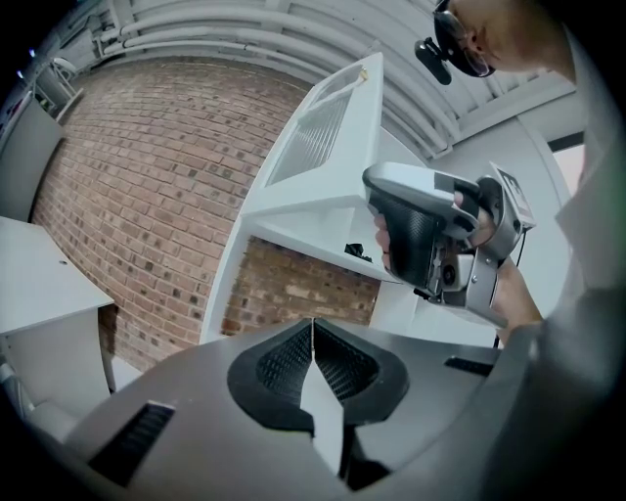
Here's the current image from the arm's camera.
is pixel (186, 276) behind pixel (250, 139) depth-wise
No.
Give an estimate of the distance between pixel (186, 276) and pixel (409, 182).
776 millimetres.
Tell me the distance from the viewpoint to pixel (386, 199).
133 millimetres.
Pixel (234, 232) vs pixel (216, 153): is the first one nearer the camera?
Yes.
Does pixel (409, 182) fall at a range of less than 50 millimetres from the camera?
No.
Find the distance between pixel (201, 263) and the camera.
551 millimetres.
